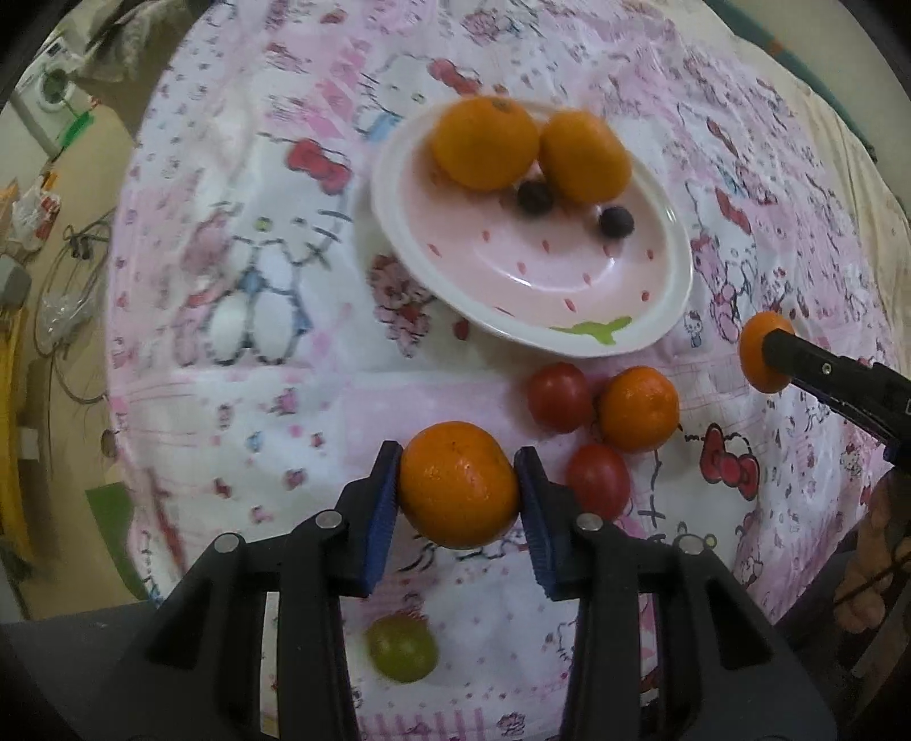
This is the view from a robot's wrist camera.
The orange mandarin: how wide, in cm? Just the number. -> 4
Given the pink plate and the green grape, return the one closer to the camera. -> green grape
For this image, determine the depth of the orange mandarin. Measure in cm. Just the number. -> 9
